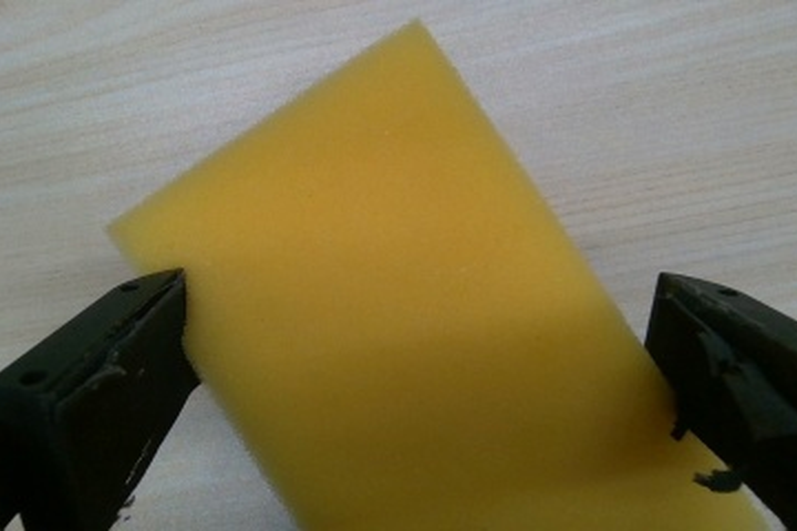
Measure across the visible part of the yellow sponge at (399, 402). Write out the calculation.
Physical size: about 7.5 cm
Edge pixels: (277, 486), (590, 272)
Apparent size = sqrt((590 - 277)^2 + (486 - 272)^2) = 379 px
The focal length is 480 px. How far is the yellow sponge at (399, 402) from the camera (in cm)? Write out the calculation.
Distance from the camera = focal length * physical size / apparent size = 480 * 7.5 / 379 = 9.5 cm
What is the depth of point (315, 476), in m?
0.094
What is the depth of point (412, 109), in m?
0.095
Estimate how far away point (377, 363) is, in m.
0.094
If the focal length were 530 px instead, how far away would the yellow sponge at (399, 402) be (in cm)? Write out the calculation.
Distance from the camera = focal length * physical size / apparent size = 530 * 7.5 / 379 = 10.5 cm
